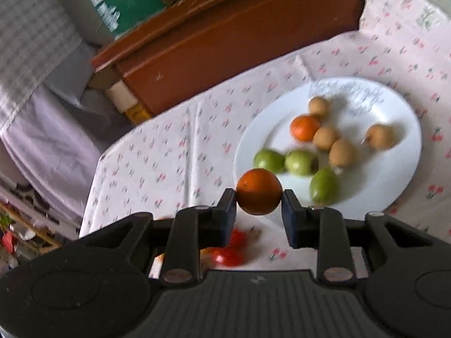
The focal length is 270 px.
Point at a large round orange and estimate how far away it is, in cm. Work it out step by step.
Location: (259, 190)
Edge pixels: (259, 168), (259, 215)
Apparent size = 215 - 168 = 47 px
True size ~ 2.5 cm
Distance from the camera = focal length * true size / apparent size = 270 * 2.5 / 47 = 14.4 cm
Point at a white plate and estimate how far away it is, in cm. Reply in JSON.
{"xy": [374, 183], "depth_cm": 22.8}
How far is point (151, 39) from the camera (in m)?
0.393
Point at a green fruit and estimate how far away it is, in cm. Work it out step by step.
Location: (300, 162)
Edge pixels: (284, 162), (318, 162)
Apparent size = 318 - 284 = 34 px
True size ~ 3.3 cm
Distance from the camera = focal length * true size / apparent size = 270 * 3.3 / 34 = 26.2 cm
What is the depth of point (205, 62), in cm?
43.7
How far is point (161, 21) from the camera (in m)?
0.363
